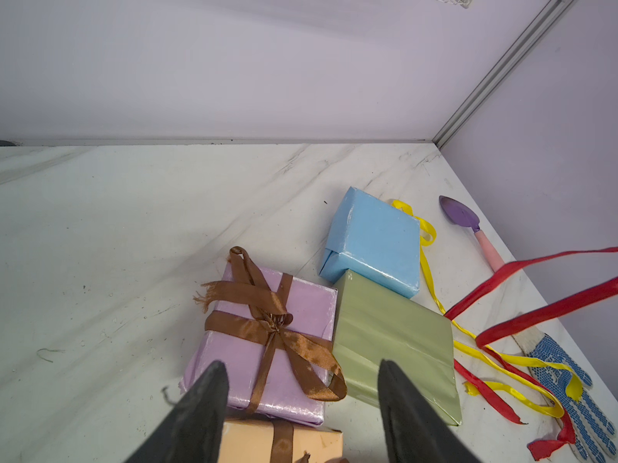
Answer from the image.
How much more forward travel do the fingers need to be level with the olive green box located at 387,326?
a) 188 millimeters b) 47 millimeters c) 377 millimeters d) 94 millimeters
a)
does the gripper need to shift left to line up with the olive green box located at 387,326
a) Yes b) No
b)
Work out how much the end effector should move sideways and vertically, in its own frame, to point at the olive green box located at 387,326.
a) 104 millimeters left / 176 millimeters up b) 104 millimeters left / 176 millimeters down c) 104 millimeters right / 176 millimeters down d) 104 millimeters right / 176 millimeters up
c)
